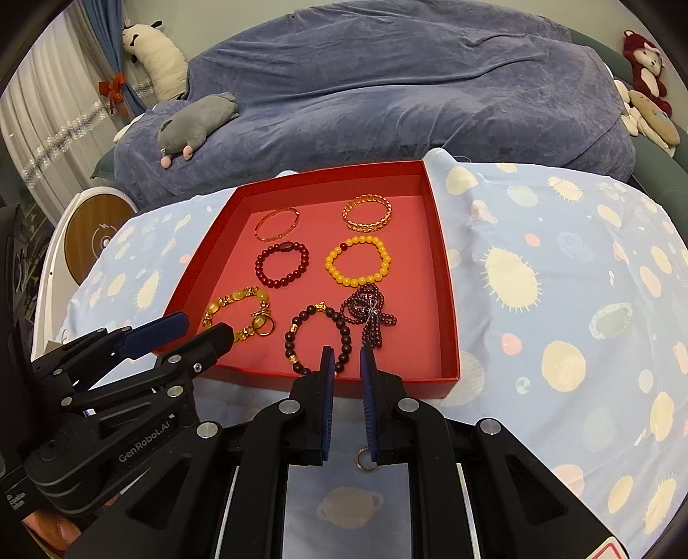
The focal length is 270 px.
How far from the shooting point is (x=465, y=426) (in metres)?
0.071

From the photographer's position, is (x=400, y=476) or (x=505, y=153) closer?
(x=400, y=476)

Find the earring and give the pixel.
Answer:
[365, 459]

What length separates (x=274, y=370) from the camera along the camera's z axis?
208 mm

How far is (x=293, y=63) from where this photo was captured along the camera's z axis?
866 mm

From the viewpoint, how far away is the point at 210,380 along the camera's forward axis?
0.694 ft

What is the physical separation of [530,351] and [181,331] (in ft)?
0.871

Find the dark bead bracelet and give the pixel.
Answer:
(318, 339)

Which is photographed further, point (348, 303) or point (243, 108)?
point (243, 108)

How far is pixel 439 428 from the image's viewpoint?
0.216 feet

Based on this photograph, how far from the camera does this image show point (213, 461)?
2.11 inches

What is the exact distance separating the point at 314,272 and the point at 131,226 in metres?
0.560

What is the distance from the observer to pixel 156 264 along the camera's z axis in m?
0.345

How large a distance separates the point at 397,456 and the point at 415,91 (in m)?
1.041

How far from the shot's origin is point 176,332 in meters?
0.160

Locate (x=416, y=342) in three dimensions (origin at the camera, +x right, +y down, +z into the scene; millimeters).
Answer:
(55, 41, 199)

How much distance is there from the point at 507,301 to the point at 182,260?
396 mm

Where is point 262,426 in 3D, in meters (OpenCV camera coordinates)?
(-0.024, 0.039, 0.067)

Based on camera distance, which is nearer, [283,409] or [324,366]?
[283,409]
